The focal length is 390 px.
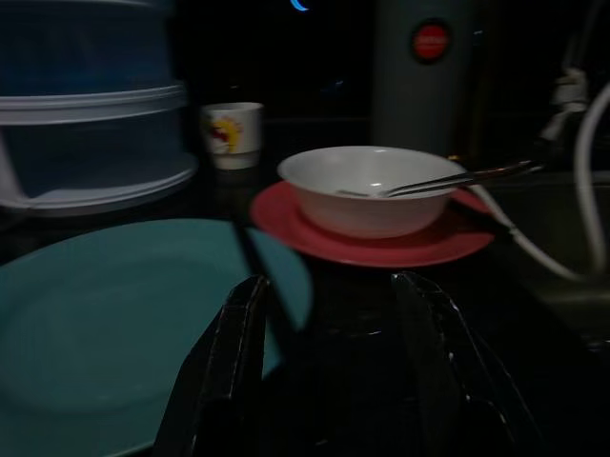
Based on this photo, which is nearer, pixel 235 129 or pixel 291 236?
pixel 291 236

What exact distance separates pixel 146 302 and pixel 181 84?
10.84 inches

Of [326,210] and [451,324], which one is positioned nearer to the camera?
[451,324]

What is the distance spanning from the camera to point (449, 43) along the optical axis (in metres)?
0.422

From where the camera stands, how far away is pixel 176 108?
16.64 inches

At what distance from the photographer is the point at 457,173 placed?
1.090 ft

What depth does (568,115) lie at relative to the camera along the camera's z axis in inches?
21.02

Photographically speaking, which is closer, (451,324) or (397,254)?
(451,324)

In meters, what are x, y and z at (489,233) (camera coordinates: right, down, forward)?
(0.143, 0.006, 0.304)

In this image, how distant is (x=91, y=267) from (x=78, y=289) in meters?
0.027

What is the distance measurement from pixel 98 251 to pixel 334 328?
197 mm

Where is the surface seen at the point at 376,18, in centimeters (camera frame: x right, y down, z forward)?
(8.1, -24.4, 45.5)

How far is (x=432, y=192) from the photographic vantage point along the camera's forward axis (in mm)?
313

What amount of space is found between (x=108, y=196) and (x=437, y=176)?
1.067 feet

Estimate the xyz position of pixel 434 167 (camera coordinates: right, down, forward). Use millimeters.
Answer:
(117, -54, 357)

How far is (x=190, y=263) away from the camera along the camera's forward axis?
11.67 inches

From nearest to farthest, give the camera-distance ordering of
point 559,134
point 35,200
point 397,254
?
1. point 397,254
2. point 35,200
3. point 559,134

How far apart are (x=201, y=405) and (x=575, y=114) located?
2.073 ft

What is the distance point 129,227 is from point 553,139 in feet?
1.858

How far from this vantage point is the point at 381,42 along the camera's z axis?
449 millimetres

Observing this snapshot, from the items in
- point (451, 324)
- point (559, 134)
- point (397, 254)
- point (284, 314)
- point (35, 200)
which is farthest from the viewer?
point (559, 134)

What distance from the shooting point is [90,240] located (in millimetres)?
310

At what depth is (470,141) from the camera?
0.539m
